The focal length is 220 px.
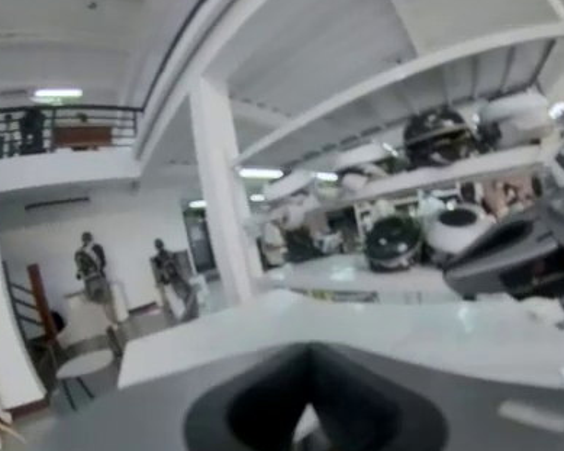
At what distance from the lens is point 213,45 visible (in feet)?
4.365

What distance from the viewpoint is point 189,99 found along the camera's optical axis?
1.789 meters

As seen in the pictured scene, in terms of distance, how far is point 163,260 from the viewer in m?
3.831

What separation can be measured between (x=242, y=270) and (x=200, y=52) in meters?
1.750

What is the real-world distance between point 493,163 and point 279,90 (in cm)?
239.4

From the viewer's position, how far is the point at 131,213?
12.747ft

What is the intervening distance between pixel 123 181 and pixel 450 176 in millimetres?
4163

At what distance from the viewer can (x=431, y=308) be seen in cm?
51.9

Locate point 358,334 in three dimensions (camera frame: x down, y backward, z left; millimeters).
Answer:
(283, -504, -196)

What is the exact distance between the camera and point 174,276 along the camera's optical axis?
3.894m

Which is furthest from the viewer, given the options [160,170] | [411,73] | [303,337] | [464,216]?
[160,170]

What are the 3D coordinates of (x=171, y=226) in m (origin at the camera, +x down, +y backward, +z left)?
(0.018, -4.459, 2.356)

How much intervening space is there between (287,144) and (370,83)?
0.624m

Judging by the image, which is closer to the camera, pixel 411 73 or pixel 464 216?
pixel 411 73

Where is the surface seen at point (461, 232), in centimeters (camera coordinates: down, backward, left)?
(2.3, -72.5, -73.5)

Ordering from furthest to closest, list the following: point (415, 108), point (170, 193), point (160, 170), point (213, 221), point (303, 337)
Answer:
point (170, 193)
point (160, 170)
point (213, 221)
point (415, 108)
point (303, 337)

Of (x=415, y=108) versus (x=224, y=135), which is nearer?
(x=415, y=108)

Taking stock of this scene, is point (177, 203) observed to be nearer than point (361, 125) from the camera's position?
No

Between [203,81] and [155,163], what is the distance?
1960 mm

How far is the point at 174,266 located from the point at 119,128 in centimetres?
263.6

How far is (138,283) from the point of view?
12.505 feet

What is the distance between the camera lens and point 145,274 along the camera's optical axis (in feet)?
12.925

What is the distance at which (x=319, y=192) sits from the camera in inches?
38.43
